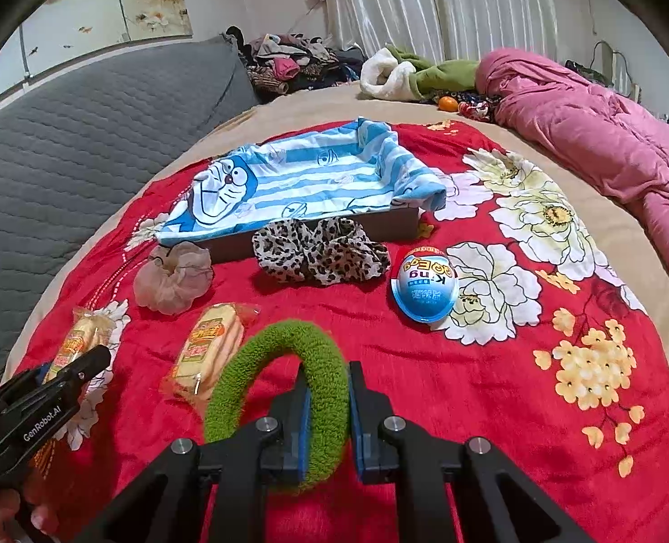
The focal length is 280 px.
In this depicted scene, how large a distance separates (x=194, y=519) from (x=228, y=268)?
27.0cm

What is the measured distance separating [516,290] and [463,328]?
2.39 inches

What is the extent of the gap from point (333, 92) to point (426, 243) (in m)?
1.30

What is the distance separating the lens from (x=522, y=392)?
0.445 ft

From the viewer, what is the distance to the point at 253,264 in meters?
0.28

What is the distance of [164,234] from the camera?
0.29 m

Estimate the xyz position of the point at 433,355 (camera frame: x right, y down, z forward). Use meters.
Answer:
(0.068, 0.057, 0.175)

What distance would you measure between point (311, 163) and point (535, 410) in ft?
1.46

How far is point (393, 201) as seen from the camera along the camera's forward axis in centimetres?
25.4

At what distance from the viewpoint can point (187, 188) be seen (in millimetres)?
490

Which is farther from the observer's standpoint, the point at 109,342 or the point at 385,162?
the point at 385,162

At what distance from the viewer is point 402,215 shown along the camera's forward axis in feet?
0.87

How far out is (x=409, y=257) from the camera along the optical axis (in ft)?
0.67

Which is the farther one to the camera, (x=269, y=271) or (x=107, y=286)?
(x=107, y=286)

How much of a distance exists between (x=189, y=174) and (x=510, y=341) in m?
0.69

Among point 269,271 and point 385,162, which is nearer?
point 269,271

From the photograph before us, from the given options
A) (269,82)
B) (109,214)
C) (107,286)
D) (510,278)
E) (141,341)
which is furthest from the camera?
(269,82)

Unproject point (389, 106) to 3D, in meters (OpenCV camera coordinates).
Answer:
(0.180, -0.548, 0.788)

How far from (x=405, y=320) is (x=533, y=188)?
284mm

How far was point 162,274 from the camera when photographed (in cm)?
24.1

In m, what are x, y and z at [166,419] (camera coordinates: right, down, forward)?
(-0.125, 0.106, 0.155)

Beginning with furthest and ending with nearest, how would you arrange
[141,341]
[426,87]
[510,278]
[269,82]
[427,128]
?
[269,82] > [426,87] > [427,128] > [141,341] > [510,278]

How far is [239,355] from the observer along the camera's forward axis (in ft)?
0.41
